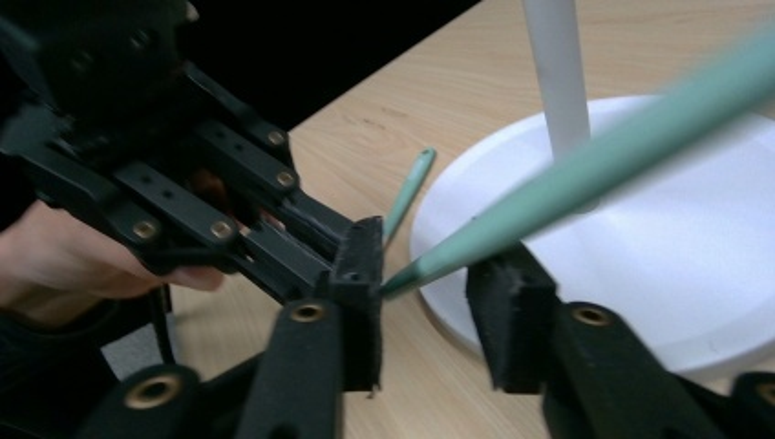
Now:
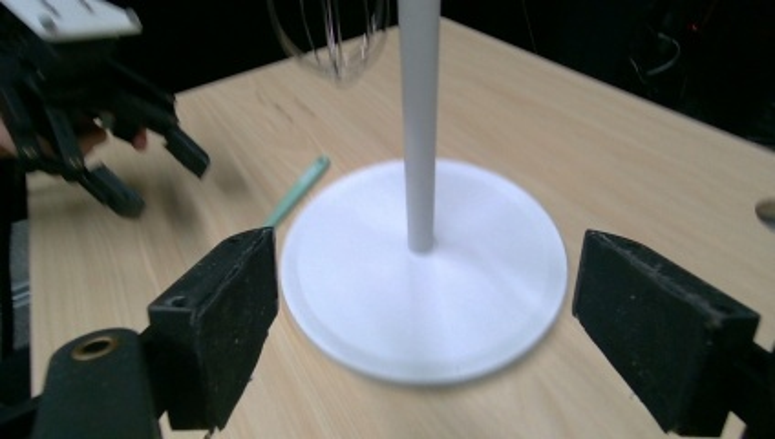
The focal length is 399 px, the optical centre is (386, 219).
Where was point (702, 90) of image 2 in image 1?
out of view
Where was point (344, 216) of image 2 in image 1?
[471, 197]
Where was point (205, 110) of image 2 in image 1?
[299, 147]
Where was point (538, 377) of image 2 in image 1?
out of view
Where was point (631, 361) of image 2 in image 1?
on the gripper
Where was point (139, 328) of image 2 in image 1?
hidden
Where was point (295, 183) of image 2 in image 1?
[404, 182]
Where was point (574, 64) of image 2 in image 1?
out of view
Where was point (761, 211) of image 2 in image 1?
out of view
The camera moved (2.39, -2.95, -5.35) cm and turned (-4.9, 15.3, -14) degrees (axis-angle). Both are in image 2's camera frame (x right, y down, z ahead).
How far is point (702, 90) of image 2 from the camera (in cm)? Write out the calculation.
In image 1: out of view, so can't triangulate
Depth by eye: about 139.0 cm
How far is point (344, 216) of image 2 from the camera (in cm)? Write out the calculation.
In image 1: (471, 197)
Lens distortion: small
With the camera's turn undone = (471, 197) rotated by (4.9, -15.3, 14) degrees = (371, 172)
Shift in y = 172 - 216 = -44 px
Pixels from centre = 172 - 219 = -47 px
Depth = (focal length * move down - pixels from centre * move ahead) / shift = (399 * (-2.95) - (-47) * (-5.35)) / (-44) = (-1177.05 - 251.45) / (-44) = -1428.5 / (-44) = 32.5 cm
